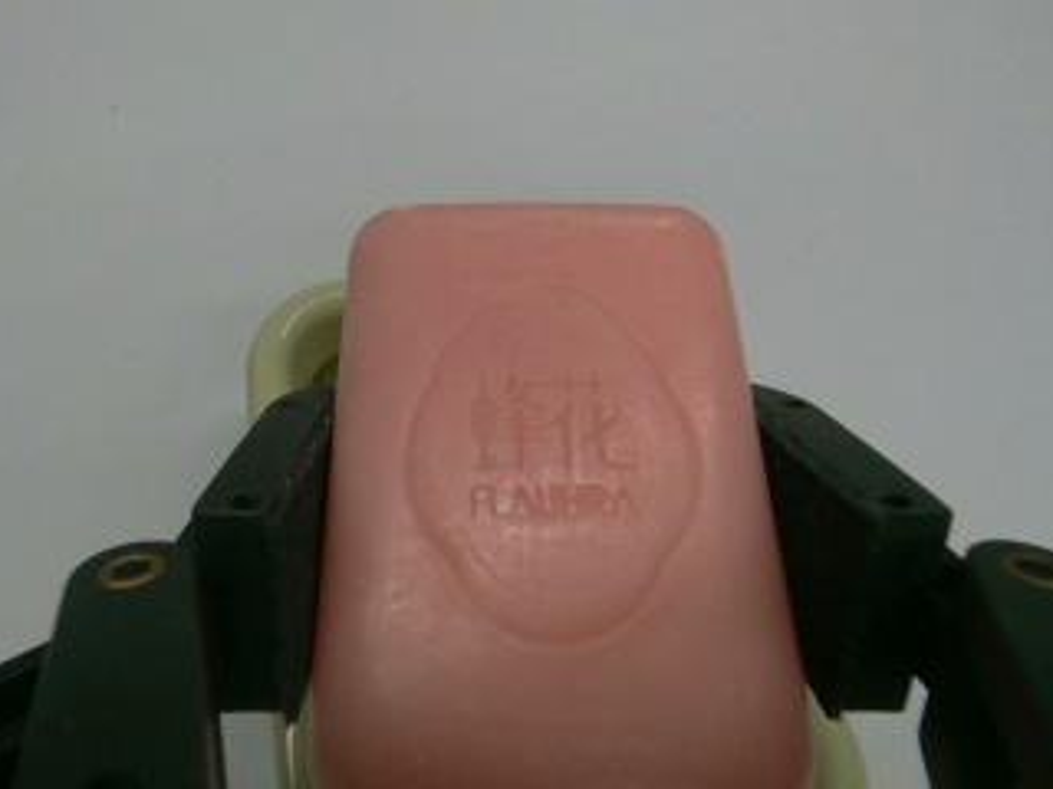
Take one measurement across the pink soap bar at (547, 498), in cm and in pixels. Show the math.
Real size ≈ 5.0 cm
Endpoints: (330, 498), (765, 498)
Apparent size = 765 - 330 = 435 px
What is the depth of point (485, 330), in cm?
8.7
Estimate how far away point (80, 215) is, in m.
0.20
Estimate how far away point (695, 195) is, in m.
0.20
